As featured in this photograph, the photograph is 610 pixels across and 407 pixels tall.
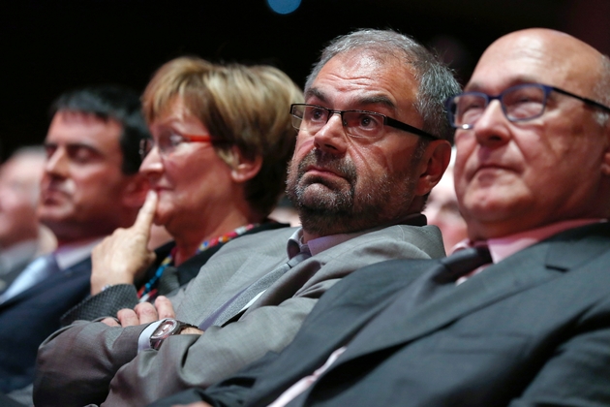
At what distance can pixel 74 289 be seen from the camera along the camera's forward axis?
203 inches

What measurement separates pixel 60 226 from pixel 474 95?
3.38 meters

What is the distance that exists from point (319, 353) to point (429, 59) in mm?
1481

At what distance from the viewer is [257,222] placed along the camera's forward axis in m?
5.11

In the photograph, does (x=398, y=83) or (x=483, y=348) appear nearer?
(x=483, y=348)

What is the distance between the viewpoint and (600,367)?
2174mm

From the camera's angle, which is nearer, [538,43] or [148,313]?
[538,43]

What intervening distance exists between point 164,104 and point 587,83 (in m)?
2.59

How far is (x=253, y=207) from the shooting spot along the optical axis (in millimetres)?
5102

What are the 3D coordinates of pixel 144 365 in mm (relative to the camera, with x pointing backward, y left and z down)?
(-3000, 338, 342)

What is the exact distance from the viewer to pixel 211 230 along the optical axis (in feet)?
16.2

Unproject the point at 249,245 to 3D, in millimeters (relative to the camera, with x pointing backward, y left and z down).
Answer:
(-4371, 171, 129)

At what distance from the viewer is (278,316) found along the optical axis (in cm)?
292

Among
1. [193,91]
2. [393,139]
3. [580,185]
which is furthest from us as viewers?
[193,91]

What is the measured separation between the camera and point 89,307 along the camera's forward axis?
421 cm

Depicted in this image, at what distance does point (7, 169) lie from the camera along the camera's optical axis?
8500 mm

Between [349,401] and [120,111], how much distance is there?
3.88 meters

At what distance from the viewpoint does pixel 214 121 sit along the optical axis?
495cm

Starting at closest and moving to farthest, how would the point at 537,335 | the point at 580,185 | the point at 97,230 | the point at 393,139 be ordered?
the point at 537,335 → the point at 580,185 → the point at 393,139 → the point at 97,230

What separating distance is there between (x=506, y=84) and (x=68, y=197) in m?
3.41

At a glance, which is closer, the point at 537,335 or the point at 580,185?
the point at 537,335

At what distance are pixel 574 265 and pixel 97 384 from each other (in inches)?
53.7

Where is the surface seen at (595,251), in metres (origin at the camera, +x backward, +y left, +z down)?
(-2.47, -0.51, 0.08)
